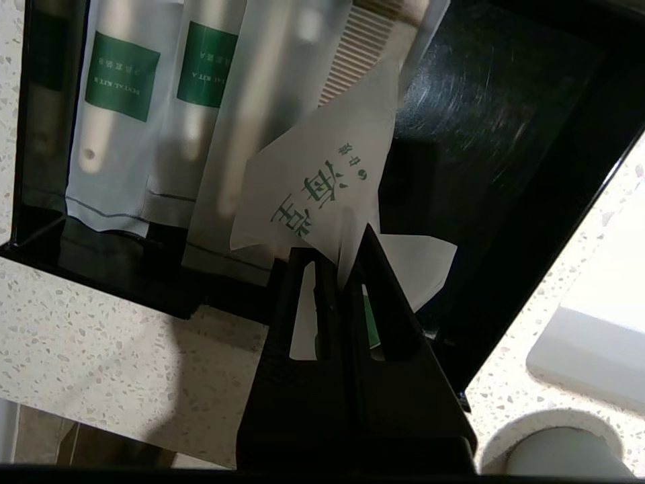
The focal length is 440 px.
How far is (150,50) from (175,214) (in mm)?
69

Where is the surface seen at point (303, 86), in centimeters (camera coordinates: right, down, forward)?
(-0.8, -6.2, 17.5)

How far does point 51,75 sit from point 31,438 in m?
0.634

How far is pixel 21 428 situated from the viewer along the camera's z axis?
0.589 meters

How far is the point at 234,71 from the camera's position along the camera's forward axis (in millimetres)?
169

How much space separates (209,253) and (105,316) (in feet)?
0.272

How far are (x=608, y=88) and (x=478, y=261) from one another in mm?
85

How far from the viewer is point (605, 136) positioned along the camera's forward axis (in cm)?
16.2

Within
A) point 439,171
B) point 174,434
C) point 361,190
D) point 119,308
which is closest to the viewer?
point 361,190

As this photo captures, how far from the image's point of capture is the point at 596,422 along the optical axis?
0.845 ft

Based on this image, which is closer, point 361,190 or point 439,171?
point 361,190

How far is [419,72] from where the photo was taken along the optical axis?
17.8 cm

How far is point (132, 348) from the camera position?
24.2 cm

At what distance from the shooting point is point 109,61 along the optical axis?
6.63 inches

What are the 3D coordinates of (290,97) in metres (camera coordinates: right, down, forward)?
(-0.013, -0.058, 0.176)

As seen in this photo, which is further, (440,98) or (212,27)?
(440,98)

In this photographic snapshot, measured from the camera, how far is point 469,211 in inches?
7.93

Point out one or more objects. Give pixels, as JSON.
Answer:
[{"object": "whitish sachet", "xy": [330, 181]}]
